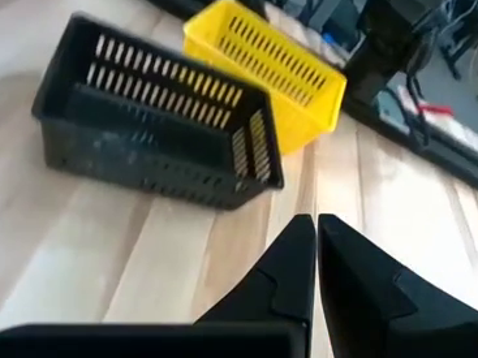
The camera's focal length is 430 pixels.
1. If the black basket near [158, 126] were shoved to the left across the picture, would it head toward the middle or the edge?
The edge.
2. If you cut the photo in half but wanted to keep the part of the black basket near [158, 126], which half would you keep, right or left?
Left.
